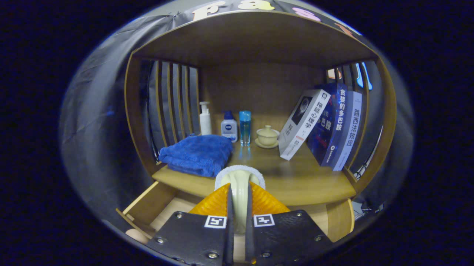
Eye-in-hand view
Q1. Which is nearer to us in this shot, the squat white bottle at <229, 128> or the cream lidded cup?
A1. the cream lidded cup

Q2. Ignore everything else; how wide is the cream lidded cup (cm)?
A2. approximately 6.7 centimetres

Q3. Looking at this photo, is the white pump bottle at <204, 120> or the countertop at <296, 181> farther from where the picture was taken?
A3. the white pump bottle

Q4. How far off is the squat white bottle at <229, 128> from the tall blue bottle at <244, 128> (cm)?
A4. approximately 6.0 centimetres

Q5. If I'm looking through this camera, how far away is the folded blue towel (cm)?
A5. approximately 27.3 centimetres

